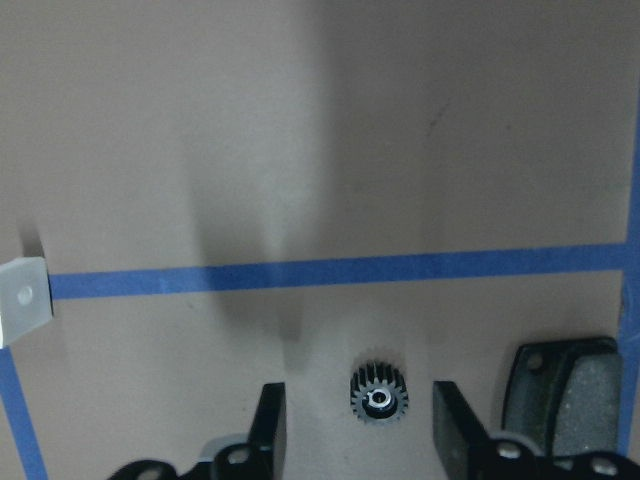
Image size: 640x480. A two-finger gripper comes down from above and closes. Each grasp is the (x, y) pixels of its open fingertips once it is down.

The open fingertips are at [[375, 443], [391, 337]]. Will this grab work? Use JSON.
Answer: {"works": true}

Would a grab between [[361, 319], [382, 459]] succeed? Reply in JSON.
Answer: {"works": true}

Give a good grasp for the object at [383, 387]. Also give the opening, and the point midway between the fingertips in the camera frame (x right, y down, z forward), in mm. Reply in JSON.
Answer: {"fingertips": [[322, 398], [433, 385]], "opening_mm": 43, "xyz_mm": [21, 58, 179]}

